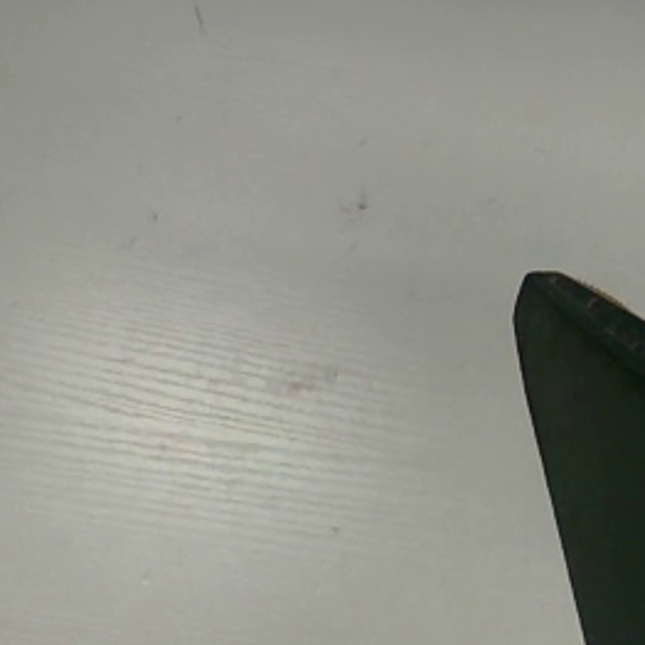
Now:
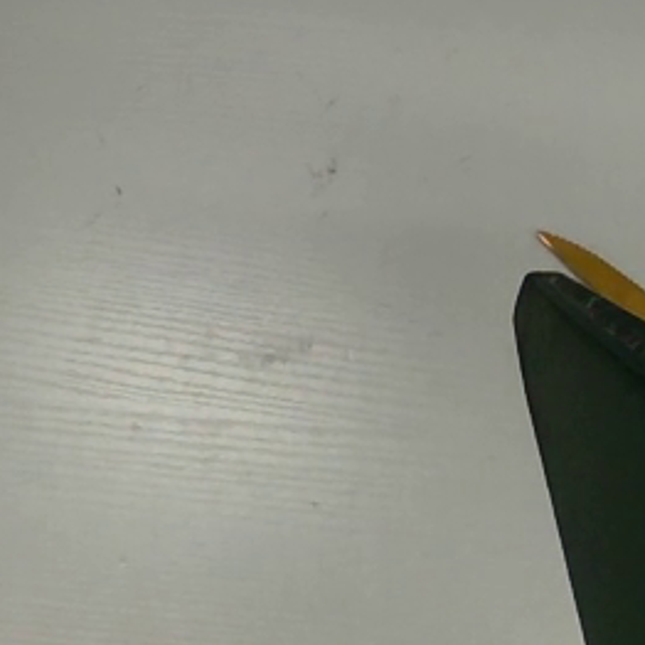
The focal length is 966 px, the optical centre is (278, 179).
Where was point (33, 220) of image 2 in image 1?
[70, 241]
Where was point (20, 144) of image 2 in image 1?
[61, 167]
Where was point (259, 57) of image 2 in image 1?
[294, 94]
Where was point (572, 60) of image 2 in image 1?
[597, 110]
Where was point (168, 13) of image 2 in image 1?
[207, 48]
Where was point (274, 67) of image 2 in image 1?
[308, 104]
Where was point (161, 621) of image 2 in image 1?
[182, 639]
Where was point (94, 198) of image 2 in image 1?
[130, 222]
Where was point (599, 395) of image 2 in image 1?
on the gripper
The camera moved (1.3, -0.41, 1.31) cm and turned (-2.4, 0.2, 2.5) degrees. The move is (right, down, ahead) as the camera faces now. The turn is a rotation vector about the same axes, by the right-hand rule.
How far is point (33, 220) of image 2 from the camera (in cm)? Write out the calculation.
Same point in image 1: (70, 241)
Lens distortion: small
Corrected for the turn = (70, 241) rotated by (2.4, -0.2, -2.5) degrees = (69, 210)
Disparity in x = 69 - 33 = 36 px
Pixels from centre = 69 - 278 = -209 px
Depth = (focal length * move right - pixels from centre * move ahead) / disparity = (966 * 1.3 - (-209) * 1.31) / 36 = (1255.8 - (-273.79)) / 36 = 1529.59 / 36 = 42.5 cm
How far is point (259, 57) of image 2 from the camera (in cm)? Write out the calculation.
Same point in image 1: (294, 94)
Lens distortion: small
Corrected for the turn = (294, 94) rotated by (2.4, -0.2, -2.5) degrees = (286, 53)
Disparity in x = 286 - 259 = 27 px
Pixels from centre = 286 - 278 = 8 px
Depth = (focal length * move right - pixels from centre * move ahead) / disparity = (966 * 1.3 - 8 * 1.31) / 27 = (1255.8 - 10.48) / 27 = 1245.32 / 27 = 46.1 cm
